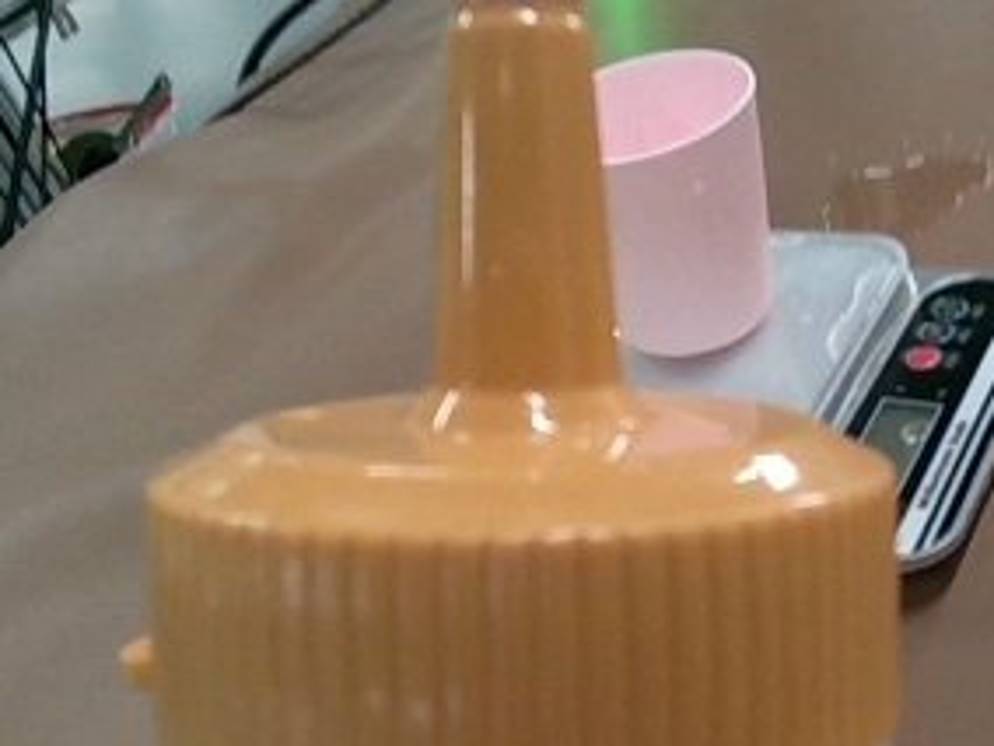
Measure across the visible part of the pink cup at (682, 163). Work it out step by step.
Real size: about 10.0 cm
Opposite edges: (672, 54), (701, 351)
Size in the image = sqrt((701 - 672)^2 + (351 - 54)^2) = 298 px
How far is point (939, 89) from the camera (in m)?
0.65
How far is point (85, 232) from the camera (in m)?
0.77
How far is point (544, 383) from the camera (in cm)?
9.8
